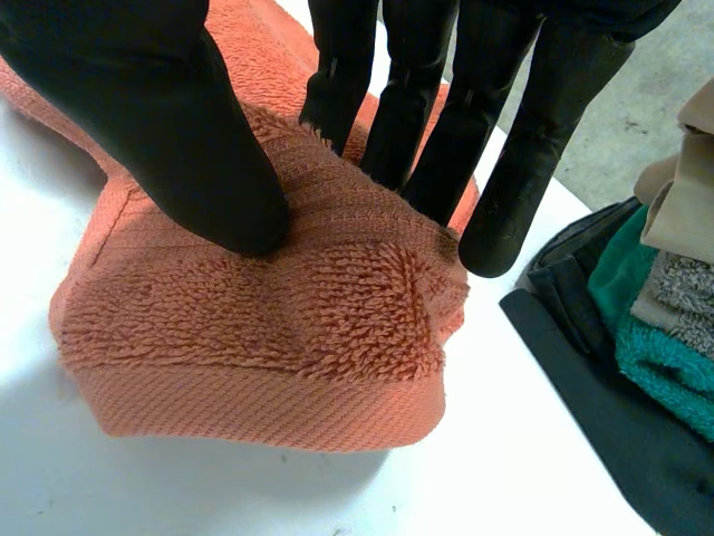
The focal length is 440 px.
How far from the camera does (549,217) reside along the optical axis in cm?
46.0

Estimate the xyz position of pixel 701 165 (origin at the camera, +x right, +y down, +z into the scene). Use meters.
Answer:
(0.148, -0.042, 0.185)

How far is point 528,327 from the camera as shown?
26.1 centimetres

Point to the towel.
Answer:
(278, 323)

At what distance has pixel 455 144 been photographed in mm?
126

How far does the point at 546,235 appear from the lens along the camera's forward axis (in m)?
0.41

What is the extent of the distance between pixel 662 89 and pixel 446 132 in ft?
1.82

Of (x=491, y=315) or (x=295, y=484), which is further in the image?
(x=491, y=315)

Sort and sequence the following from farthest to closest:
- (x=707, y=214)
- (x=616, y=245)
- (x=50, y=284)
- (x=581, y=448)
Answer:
(x=616, y=245)
(x=581, y=448)
(x=707, y=214)
(x=50, y=284)

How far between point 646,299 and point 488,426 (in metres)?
0.10

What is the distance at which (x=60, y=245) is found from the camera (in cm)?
14.2

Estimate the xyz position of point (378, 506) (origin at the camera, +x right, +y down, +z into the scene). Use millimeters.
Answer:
(8, 79, 143)

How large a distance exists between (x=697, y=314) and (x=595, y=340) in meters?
0.06

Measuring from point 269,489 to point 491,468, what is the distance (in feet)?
0.33

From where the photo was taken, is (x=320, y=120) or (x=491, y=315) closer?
(x=320, y=120)

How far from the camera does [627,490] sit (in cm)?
21.5

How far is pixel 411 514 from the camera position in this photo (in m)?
0.15

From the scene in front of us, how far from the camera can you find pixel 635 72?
0.53 meters
